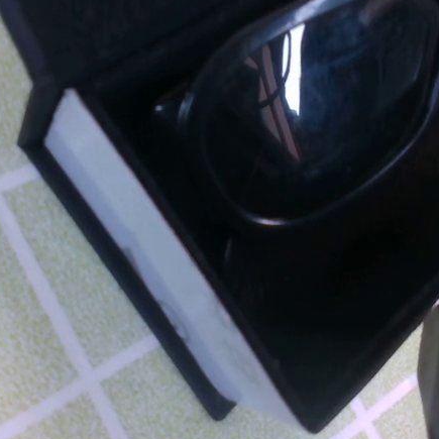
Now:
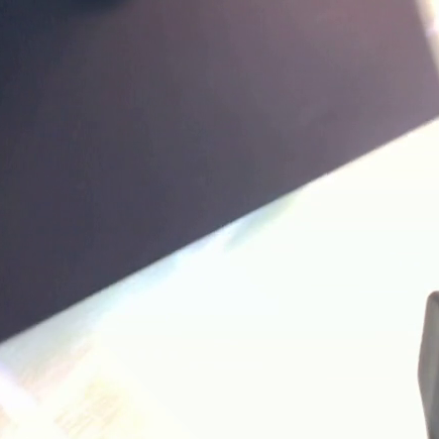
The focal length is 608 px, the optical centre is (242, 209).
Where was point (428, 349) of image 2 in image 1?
on the gripper
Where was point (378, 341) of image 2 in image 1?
out of view
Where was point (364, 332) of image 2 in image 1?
out of view
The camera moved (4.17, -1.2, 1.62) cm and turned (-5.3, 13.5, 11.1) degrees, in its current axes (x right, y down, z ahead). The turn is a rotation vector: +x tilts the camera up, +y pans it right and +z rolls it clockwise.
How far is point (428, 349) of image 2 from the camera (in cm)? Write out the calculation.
Same point in image 1: it moves with the camera, so can't triangulate
Estimated depth: about 11.2 cm
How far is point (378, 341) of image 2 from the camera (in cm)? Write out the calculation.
Same point in image 1: out of view, so can't triangulate
Estimated depth: about 17.4 cm
